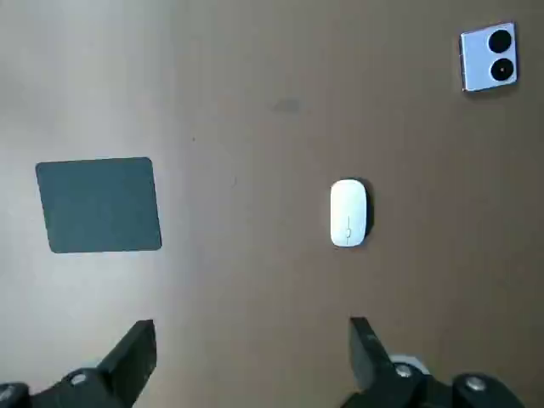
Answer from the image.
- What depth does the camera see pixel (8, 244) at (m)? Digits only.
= 0.595
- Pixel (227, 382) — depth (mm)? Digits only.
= 626
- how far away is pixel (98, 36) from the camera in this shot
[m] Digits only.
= 0.525
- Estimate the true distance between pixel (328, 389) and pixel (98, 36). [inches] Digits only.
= 29.0
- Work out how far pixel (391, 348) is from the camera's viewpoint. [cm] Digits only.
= 59.6
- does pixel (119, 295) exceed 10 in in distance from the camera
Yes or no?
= Yes
